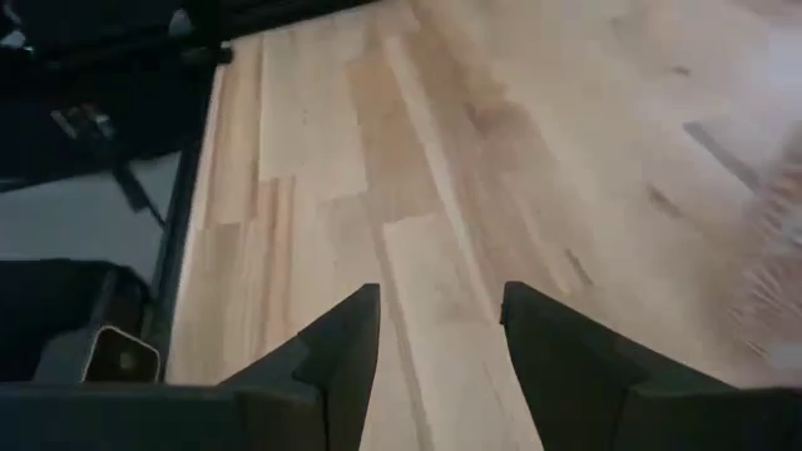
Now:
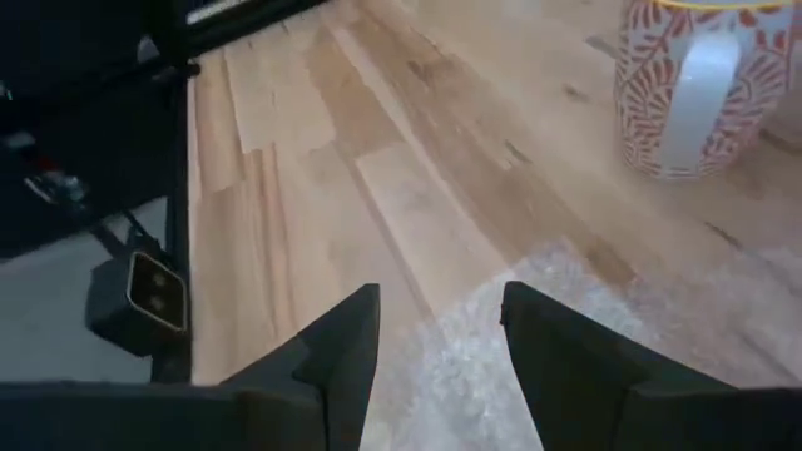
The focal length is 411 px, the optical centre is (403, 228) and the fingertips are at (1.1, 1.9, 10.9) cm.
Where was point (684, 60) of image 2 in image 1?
out of view
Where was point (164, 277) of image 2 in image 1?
[134, 355]
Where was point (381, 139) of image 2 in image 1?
[418, 204]
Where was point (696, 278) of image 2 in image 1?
out of view
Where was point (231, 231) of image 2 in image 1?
[227, 282]
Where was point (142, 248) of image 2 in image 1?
[112, 321]
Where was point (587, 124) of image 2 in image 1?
[673, 250]
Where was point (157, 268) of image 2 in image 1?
[127, 343]
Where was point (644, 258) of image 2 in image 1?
out of view
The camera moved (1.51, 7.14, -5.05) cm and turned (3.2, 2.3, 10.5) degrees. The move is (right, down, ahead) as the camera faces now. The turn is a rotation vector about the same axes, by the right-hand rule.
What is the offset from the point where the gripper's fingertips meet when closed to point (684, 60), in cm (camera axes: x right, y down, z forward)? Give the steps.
In image 1: out of view, so can't triangulate
Estimated depth ≈ 17.1 cm
Right of the camera ≈ 11.9 cm
Down from the camera ≈ -7.1 cm
From the fingertips = (right, down, depth) - fingertips = (11.9, -7.1, 17.1) - (1.1, 1.9, 10.9) = (10.8, -9.0, 6.2) cm
Between the fingers? no
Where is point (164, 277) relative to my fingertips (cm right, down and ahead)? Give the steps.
In image 1: (134, 355)
Lens distortion: small
With the camera's turn undone = (134, 355) rotated by (-3.2, -2.3, -10.5) degrees = (135, 436)
Disparity in y = 436 - 277 = 159 px
Pixels from centre = 436 - 228 = 208 px
Depth = (focal length × move down - pixels from centre × move ahead) / disparity = (411 × 7.14 - 208 × (-5.05)) / 159 = (2934.54 - (-1050.4)) / 159 = 3984.94 / 159 = 25.1 cm
Right of the camera ≈ -14.8 cm
Down from the camera ≈ 3.0 cm
From the fingertips = (right, down, depth) - fingertips = (-14.8, 3.0, 25.1) - (1.1, 1.9, 10.9) = (-15.9, 1.1, 14.2) cm
Between the fingers? no
